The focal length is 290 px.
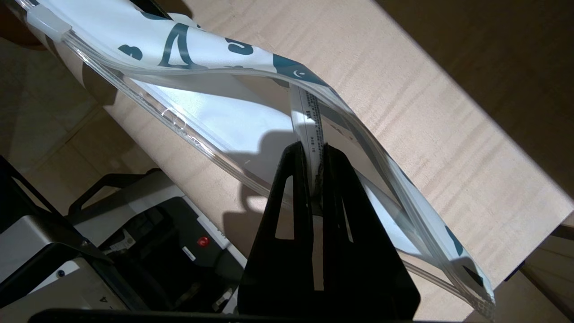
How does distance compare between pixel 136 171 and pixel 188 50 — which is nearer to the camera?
pixel 188 50

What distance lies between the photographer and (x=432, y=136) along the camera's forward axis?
0.715 feet

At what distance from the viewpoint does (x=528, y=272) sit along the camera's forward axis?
97.1cm

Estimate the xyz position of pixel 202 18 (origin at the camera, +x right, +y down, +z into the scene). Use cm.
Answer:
(-6.8, -11.2, 22.4)

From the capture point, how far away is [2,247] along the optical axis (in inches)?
15.28

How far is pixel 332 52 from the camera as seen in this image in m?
0.221

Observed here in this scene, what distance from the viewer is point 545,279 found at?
89.2 cm

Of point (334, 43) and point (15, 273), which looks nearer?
point (334, 43)

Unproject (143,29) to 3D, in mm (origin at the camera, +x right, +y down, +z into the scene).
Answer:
(-64, -58, 126)

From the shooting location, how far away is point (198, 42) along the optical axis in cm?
12.5

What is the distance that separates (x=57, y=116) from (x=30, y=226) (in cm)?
85.0

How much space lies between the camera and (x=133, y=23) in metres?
0.126

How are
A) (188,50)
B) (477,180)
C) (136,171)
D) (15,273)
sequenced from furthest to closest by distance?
(136,171) → (15,273) → (477,180) → (188,50)

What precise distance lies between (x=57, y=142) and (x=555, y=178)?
132.5cm

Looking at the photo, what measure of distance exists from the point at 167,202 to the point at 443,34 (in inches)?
28.11

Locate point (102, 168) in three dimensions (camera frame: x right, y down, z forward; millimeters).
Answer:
(-664, 24, 1021)

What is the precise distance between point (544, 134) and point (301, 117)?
0.211 m

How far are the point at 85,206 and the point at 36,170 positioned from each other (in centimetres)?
43.8

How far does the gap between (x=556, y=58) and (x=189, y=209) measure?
729 mm

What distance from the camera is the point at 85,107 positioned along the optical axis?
1.041 m

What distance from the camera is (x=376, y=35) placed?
0.221 metres

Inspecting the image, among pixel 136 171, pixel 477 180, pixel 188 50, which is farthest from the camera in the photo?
pixel 136 171

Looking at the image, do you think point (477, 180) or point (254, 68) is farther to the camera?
point (477, 180)
